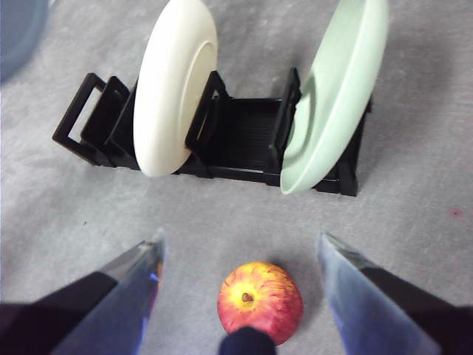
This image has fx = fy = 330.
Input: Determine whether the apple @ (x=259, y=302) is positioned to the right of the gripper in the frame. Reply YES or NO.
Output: YES
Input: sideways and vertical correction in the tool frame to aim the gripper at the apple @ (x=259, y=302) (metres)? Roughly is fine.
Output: It's 0.01 m right and 0.12 m down in the gripper's frame.
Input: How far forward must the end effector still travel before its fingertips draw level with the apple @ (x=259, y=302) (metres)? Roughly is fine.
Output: Around 0.10 m to go.
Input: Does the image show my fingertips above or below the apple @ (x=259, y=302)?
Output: The fingertips appear above the apple @ (x=259, y=302) in the image.
